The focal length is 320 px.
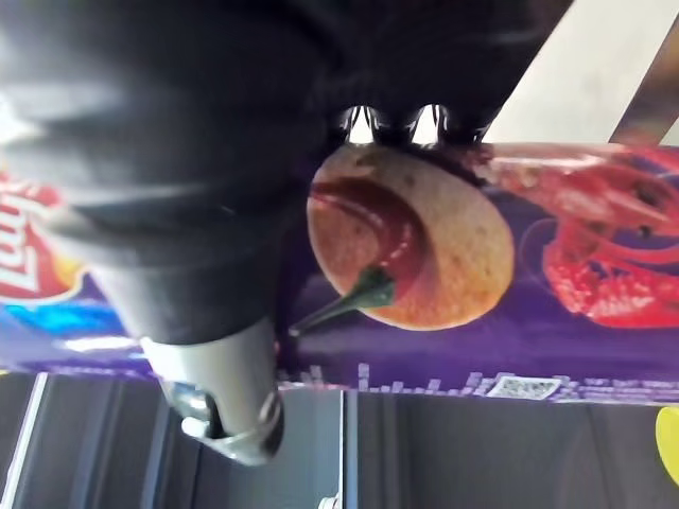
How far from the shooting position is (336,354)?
0.276ft

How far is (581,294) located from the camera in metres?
0.078

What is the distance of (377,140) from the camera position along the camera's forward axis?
9.3cm

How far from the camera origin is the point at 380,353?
0.084 metres

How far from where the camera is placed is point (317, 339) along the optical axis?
83 mm

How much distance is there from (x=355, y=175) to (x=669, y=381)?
98 millimetres

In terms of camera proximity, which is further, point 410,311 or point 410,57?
point 410,311

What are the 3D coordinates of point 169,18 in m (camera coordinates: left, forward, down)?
(0.018, 0.036, -0.028)

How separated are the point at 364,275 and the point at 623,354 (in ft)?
0.224

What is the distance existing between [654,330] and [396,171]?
0.244 ft

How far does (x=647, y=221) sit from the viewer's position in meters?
0.076

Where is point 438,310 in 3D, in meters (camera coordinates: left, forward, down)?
(-0.027, 0.080, 0.011)

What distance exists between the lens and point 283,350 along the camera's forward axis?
85 millimetres

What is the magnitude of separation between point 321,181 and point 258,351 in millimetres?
44

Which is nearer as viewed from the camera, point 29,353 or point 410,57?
point 410,57

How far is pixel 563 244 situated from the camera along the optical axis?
0.077 metres

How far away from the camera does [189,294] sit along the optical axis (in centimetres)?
5.8

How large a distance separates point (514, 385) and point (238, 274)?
3.05 inches

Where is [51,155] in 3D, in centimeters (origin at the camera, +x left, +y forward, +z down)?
(3.9, 4.5, -1.6)

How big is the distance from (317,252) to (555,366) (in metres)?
0.068
